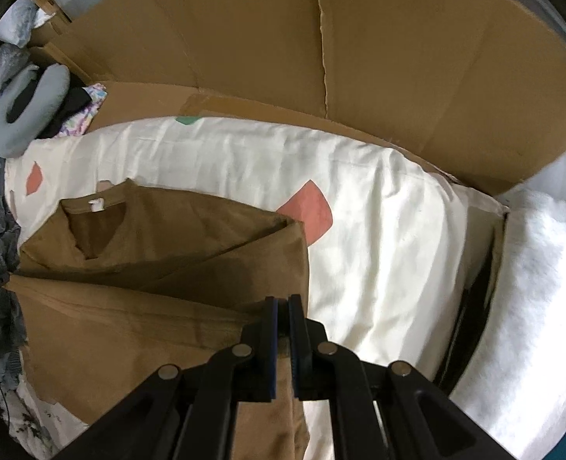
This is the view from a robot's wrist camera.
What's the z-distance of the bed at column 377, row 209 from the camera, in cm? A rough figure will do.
21 centimetres
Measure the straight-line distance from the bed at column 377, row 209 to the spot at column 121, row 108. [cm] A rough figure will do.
48 centimetres
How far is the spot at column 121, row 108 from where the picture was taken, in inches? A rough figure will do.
14 inches
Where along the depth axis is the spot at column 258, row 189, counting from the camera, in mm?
240 millimetres
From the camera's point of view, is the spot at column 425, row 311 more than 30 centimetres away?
No
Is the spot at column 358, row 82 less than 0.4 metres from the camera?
Yes
